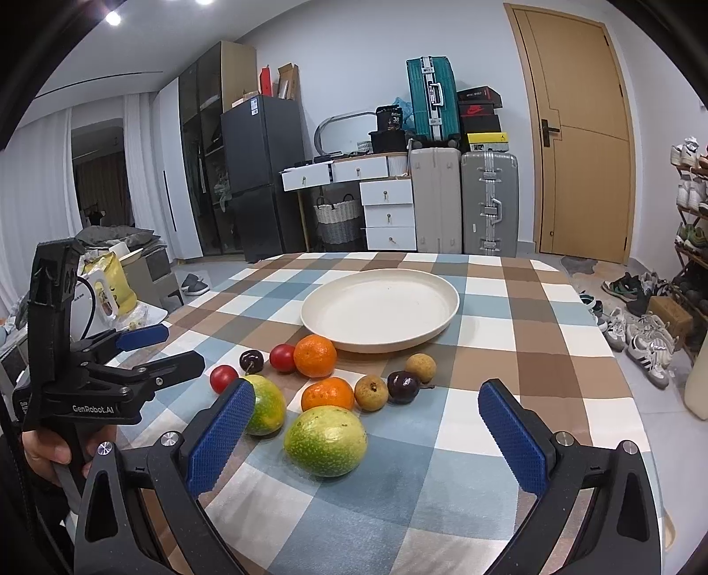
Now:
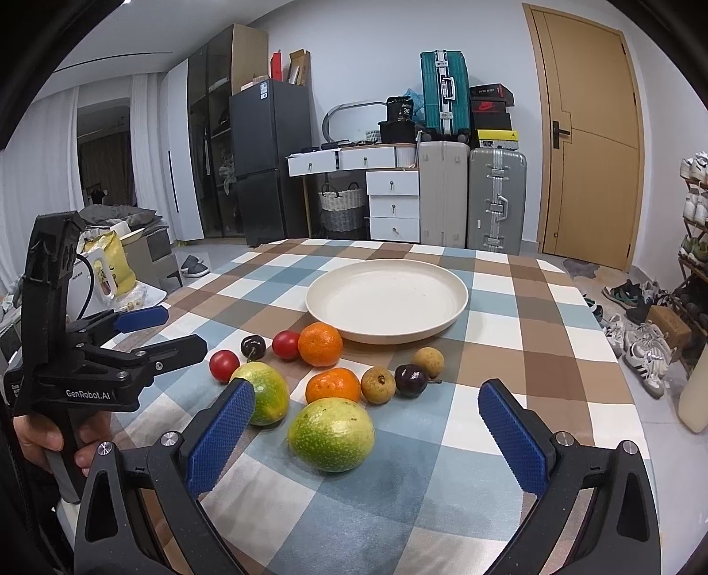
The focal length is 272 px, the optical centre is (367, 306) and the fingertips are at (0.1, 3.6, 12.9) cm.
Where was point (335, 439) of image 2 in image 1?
[327, 444]
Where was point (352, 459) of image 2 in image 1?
[345, 464]
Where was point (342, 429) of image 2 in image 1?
[333, 435]
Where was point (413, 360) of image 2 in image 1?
[406, 367]
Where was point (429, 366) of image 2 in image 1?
[420, 371]
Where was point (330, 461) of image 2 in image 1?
[324, 466]
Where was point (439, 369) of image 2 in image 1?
[431, 374]
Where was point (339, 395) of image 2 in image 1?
[332, 403]
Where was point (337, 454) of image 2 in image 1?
[330, 459]
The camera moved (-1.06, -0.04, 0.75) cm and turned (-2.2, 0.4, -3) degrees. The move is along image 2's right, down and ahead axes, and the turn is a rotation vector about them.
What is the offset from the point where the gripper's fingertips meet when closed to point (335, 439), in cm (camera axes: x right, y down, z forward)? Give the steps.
Match in image 1: (327, 444)
Lens distortion: too large to triangulate
Depth ≈ 14.1 cm
Right of the camera ≈ -1.8 cm
Down from the camera ≈ 7.6 cm
Offset = (right, down, depth) - fingertips = (-1.8, 7.6, 14.1) - (0.1, 3.6, 12.9) = (-1.9, 4.0, 1.2) cm
Would the fingertips close on that exact spot? no
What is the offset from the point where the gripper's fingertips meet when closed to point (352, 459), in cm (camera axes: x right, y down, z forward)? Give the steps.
Match in image 1: (345, 464)
Lens distortion: too large to triangulate
Depth ≈ 14.4 cm
Right of the camera ≈ -0.9 cm
Down from the camera ≈ 9.2 cm
Offset = (right, down, depth) - fingertips = (-0.9, 9.2, 14.4) - (0.1, 3.6, 12.9) = (-1.0, 5.6, 1.5) cm
Would the fingertips close on that exact spot? no
